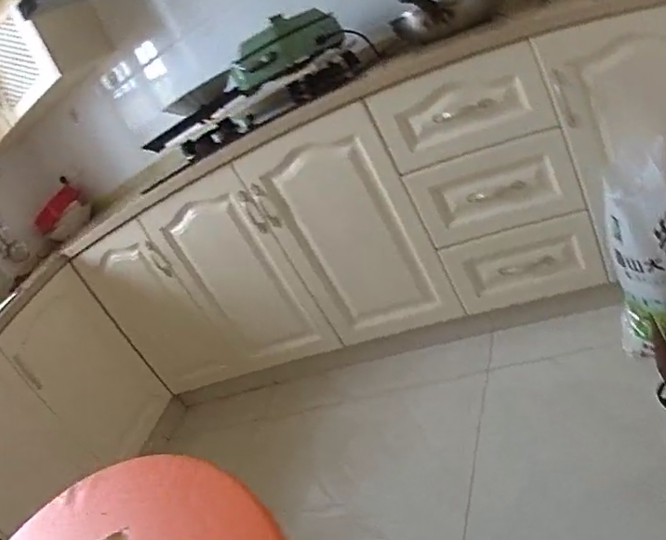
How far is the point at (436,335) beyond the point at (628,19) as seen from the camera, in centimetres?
65

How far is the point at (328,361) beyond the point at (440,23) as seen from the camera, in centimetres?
52

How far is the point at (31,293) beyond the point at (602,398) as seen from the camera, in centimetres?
61

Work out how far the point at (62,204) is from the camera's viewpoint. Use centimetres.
250

